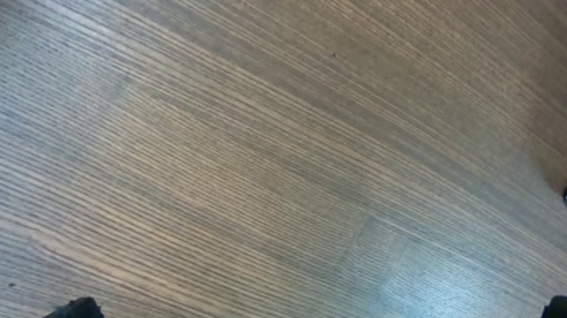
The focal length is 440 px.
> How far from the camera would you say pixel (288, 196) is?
Around 26.6 cm.
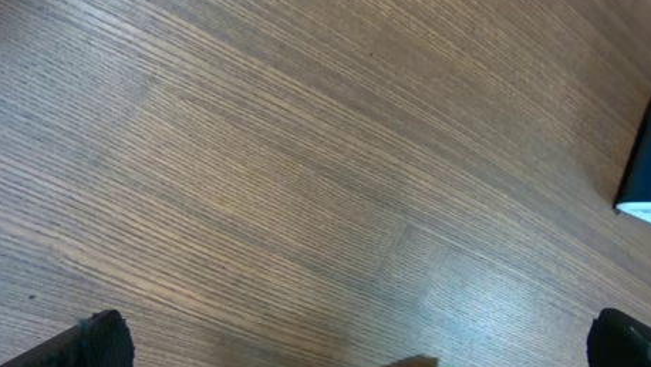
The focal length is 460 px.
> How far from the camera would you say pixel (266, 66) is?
Around 24.8 cm.
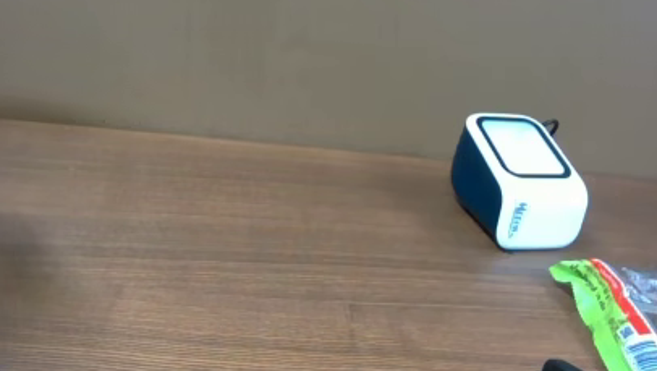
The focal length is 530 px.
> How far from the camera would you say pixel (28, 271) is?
Around 35.6 cm.
